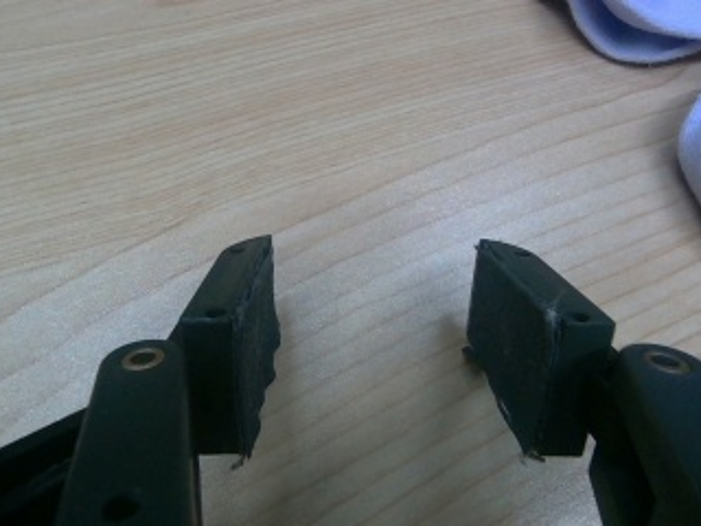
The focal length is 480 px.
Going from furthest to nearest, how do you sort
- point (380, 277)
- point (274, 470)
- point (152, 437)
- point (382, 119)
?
point (382, 119) → point (380, 277) → point (274, 470) → point (152, 437)

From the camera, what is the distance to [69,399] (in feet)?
0.33

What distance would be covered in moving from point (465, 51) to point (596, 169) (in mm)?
57

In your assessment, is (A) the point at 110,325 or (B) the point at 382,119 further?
(B) the point at 382,119

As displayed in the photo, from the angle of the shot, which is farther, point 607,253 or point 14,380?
point 607,253

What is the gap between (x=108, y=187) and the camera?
12.5 cm

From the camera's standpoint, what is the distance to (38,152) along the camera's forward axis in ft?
0.43

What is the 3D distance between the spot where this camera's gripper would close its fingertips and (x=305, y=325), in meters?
0.02

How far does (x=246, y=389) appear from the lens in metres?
0.07

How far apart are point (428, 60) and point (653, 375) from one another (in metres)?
0.12

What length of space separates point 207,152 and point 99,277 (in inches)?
1.76

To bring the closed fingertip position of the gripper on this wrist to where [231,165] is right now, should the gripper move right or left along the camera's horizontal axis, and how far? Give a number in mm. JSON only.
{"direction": "left", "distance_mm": 38}

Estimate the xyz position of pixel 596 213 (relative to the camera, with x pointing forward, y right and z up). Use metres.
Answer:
(0.129, 0.065, 0.013)

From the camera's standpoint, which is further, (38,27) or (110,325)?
(38,27)

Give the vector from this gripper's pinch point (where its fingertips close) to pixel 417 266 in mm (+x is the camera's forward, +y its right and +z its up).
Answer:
(7, 11, 1)

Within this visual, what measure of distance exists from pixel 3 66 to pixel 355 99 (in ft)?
0.37

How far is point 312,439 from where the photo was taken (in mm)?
98

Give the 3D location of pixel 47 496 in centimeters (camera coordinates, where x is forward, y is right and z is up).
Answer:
(5.8, -3.8, -3.0)

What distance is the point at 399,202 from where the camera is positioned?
0.13 meters

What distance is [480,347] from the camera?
0.340 feet

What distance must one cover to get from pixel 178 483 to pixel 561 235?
0.11m

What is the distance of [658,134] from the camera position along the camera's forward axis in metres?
0.14

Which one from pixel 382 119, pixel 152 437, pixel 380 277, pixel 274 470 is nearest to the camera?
pixel 152 437

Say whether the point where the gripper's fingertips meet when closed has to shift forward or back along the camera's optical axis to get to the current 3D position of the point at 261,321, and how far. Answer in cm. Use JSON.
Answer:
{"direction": "back", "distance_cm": 2.8}

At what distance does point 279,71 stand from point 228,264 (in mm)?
88

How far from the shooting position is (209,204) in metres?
0.12

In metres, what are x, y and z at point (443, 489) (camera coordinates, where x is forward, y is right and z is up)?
(0.095, 0.018, -0.045)
